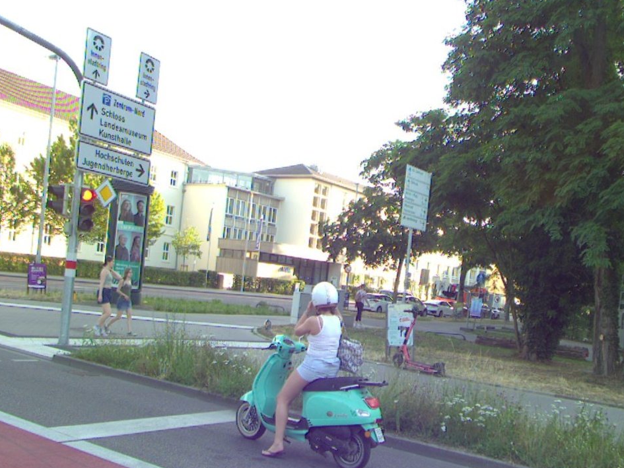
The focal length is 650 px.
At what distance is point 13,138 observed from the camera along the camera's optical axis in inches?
2287

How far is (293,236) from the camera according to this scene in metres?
79.7

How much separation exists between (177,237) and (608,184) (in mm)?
50996

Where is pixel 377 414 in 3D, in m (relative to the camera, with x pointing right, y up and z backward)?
(0.60, -1.61, -5.91)

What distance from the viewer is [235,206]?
75.8 meters

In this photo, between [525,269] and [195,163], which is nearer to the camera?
[525,269]

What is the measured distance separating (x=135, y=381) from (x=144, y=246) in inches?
607

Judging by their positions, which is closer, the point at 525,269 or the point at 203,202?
the point at 525,269

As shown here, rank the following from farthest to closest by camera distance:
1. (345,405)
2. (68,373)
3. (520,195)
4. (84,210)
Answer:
(84,210)
(520,195)
(68,373)
(345,405)

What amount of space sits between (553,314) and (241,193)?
5917 centimetres

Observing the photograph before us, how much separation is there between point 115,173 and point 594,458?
9973 millimetres

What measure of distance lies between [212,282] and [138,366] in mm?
46509

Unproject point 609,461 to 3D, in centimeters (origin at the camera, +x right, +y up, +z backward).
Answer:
(311, -229, -666)

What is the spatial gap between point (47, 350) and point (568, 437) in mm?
8977

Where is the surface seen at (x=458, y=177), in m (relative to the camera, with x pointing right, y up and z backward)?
(4.12, 1.49, -18.67)

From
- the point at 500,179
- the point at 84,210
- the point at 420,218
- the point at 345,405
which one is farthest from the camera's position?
the point at 84,210

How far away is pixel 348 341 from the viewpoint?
6.48 m

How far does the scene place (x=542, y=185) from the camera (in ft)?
51.0

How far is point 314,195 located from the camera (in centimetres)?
7943

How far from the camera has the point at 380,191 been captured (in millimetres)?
39953

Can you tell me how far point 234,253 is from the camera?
66637mm

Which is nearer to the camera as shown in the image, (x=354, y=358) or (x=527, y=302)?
(x=354, y=358)

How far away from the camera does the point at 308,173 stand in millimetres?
80494
